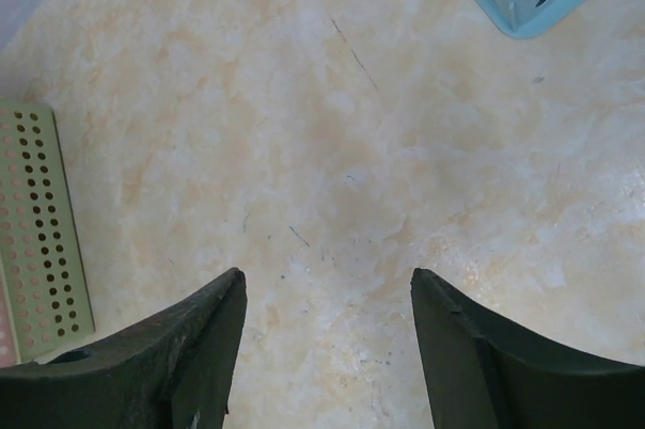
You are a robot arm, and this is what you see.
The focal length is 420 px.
If this photo were mirrored left to right, would the green basket at 46,314 end up on the left half?
No.
Does the left half of the photo contain less or more of the green basket at 46,314 than the right half?
More.
